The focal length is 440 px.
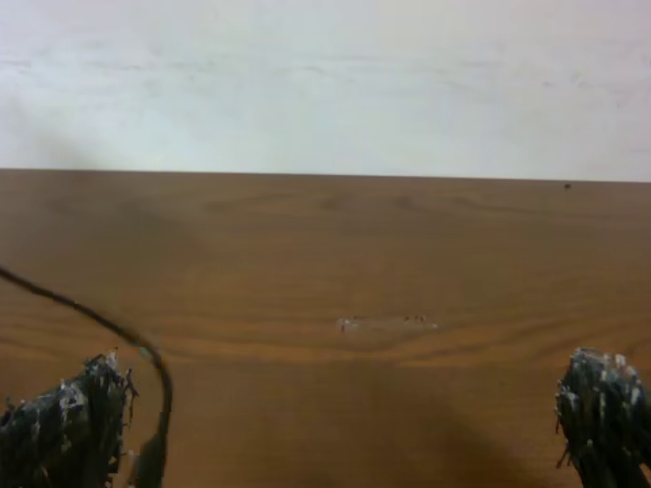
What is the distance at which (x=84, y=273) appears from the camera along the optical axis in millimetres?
405

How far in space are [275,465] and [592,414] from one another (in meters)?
0.209

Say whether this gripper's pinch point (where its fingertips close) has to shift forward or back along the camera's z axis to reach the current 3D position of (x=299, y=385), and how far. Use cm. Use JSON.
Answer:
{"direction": "forward", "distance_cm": 20.1}

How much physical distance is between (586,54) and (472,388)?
1.424 feet

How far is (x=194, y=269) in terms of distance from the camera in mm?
409

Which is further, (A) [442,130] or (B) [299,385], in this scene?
(A) [442,130]

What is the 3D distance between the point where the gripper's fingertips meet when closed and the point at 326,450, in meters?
0.182

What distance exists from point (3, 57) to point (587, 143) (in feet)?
2.402

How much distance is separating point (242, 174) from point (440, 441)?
436mm

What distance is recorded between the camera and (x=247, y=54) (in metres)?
0.517

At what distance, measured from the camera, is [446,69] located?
1.703 feet

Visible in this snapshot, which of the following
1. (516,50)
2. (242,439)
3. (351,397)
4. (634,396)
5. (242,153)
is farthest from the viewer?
(242,153)

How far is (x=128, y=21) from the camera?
0.503m

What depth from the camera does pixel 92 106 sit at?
0.555 metres

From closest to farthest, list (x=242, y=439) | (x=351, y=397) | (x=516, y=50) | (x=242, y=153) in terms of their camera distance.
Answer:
(x=242, y=439), (x=351, y=397), (x=516, y=50), (x=242, y=153)

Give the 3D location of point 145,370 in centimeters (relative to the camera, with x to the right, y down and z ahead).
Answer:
(-12.5, 8.8, 30.7)

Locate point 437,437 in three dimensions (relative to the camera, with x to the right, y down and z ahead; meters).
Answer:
(0.067, 0.116, 0.262)

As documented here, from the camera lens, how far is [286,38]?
0.507 m

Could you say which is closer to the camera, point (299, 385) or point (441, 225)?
point (299, 385)

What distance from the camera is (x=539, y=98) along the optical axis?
1.744 feet

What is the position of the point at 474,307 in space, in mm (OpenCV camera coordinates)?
(123, 52, 363)

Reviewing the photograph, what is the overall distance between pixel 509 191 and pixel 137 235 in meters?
0.443

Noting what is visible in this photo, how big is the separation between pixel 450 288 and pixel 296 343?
0.147 metres

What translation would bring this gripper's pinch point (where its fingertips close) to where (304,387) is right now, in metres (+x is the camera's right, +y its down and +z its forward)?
(-0.015, 0.061, 0.200)

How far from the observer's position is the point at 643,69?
0.511 m

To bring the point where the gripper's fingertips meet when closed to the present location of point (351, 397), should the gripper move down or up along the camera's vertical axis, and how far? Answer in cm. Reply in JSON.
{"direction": "down", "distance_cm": 6.6}
